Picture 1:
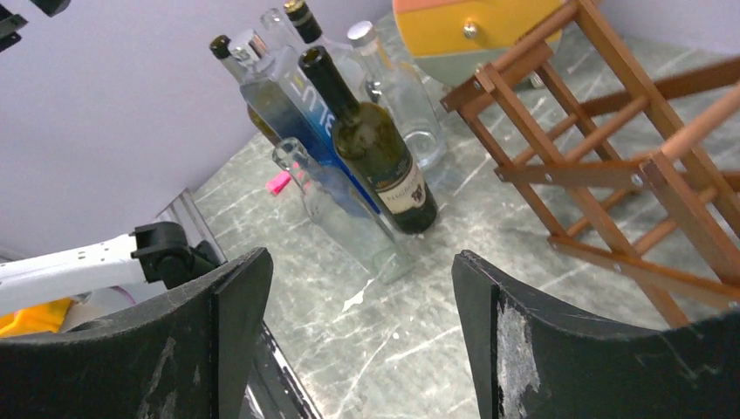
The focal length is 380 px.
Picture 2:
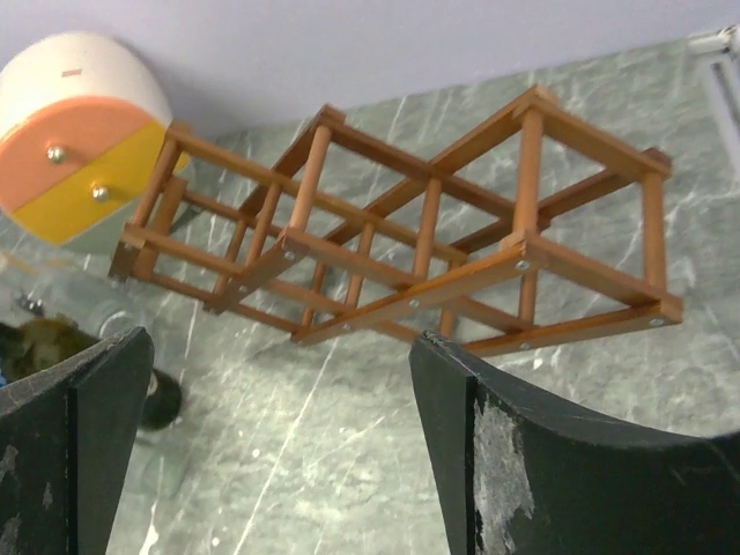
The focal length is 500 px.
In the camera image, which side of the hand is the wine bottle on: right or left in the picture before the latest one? Left.
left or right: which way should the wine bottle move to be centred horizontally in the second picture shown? Right.
